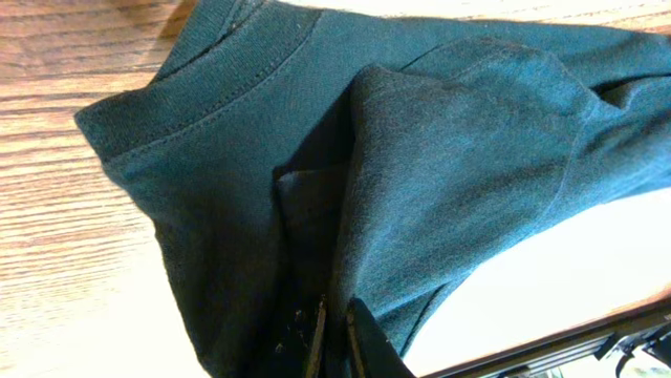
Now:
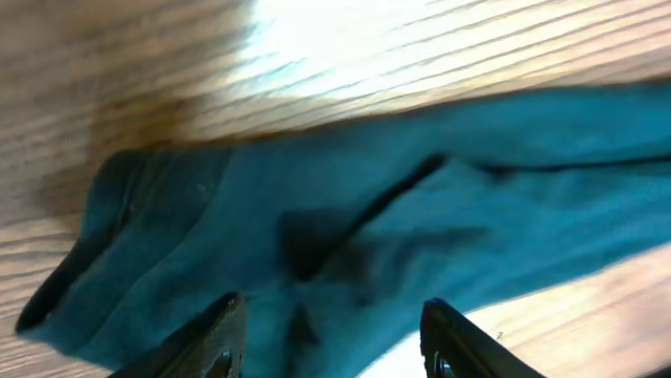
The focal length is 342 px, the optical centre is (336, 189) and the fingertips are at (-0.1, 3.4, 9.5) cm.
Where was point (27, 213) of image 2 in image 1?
[111, 64]
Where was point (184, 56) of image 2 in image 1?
out of view
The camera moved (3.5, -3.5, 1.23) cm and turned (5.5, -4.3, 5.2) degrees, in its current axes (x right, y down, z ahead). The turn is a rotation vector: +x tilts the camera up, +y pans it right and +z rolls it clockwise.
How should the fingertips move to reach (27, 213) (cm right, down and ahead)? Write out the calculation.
Same point in image 1: (111, 64)
Lens distortion: small
With the camera's turn undone = (111, 64) rotated by (-5.5, 4.3, -5.2) degrees = (143, 123)
Shift in x = 143 - 27 = 116 px
Pixels from centre = 143 - 336 = -193 px
Depth = (focal length * move right - pixels from centre * move ahead) / shift = (342 * 3.5 - (-193) * 1.23) / 116 = (1197 - (-237.39)) / 116 = 1434.39 / 116 = 12.4 cm
Right of the camera ≈ -11.4 cm
Down from the camera ≈ 0.9 cm
Offset = (right, down, depth) - fingertips = (-11.4, 0.9, 12.4) - (-0.1, 3.4, 9.5) = (-11.3, -2.5, 2.9) cm
Between the fingers? no
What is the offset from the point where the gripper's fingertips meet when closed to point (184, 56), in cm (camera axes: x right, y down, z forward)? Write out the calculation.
Same point in image 1: out of view, so can't triangulate
Depth ≈ 11.1 cm
Right of the camera = (x - centre x) * depth / focal length = (184 - 336) * 11.1 / 342 = -4.9 cm
Down from the camera = (y - centre y) * depth / focal length = (56 - 189) * 11.1 / 342 = -4.3 cm
Offset = (right, down, depth) - fingertips = (-4.9, -4.3, 11.1) - (-0.1, 3.4, 9.5) = (-4.8, -7.7, 1.6) cm
Between the fingers? no
